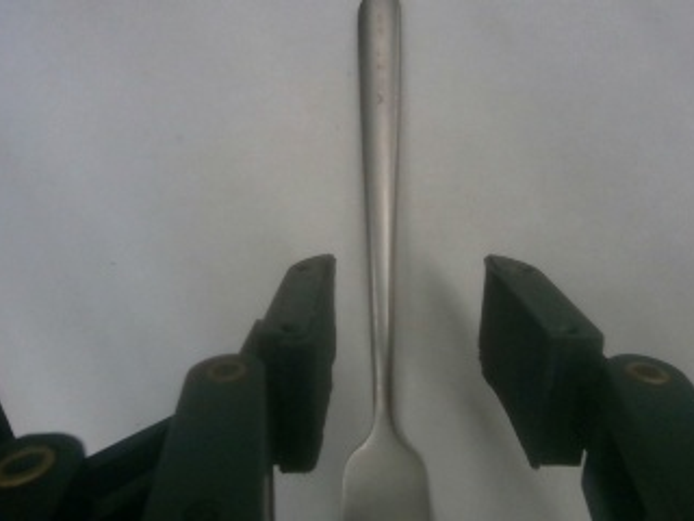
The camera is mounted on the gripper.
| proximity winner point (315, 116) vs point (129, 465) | point (129, 465) |
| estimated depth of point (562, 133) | 133 millimetres |
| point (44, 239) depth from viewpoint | 153 millimetres |
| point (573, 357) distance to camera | 68 millimetres |
